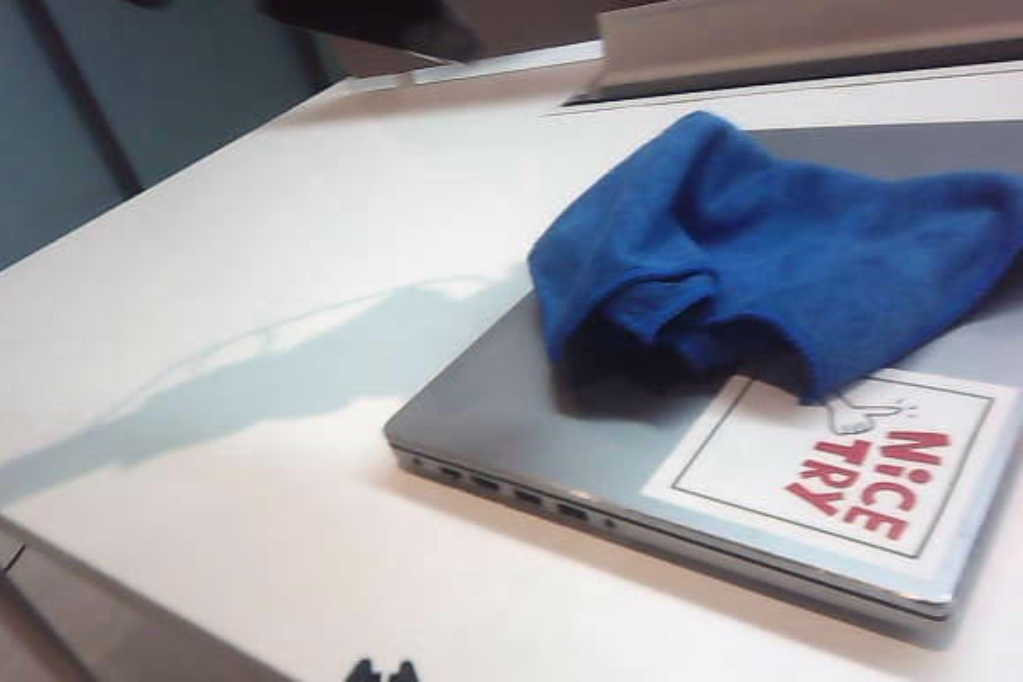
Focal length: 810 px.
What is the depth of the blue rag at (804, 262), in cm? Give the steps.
Real span ≈ 17.9 cm
Edges: (551, 224), (986, 290)
Span in the image = √((986 - 551)² + (290 - 224)²) = 440 px
Distance from the camera = focal length · real span / span in the image = 810 · 17.9 / 440 = 33.0 cm
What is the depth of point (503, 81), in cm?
90.7
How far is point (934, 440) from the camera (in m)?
0.260
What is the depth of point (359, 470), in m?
0.371
